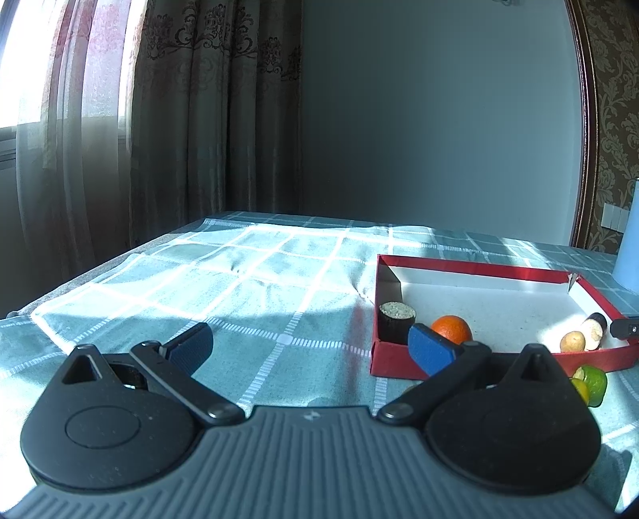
[INFO] point (499, 316) depth value: 28.5 cm
[INFO] depth of point (363, 64): 110.2 cm
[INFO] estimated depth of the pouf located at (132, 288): can't see any pouf
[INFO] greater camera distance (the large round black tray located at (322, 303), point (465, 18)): no large round black tray visible
[INFO] Euclidean distance point (290, 18) to the tray located at (475, 266): 138.5 cm
